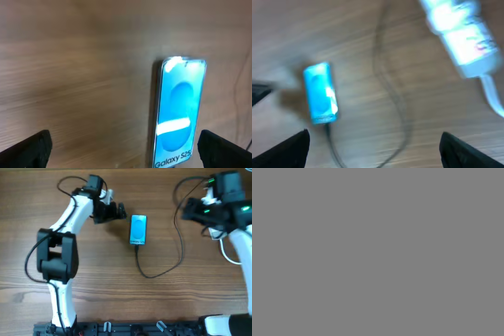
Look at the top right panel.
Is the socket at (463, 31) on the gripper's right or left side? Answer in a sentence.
To grasp the socket at (463, 31), the jaws have to slide right.
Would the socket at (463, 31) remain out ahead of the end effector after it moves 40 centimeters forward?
no
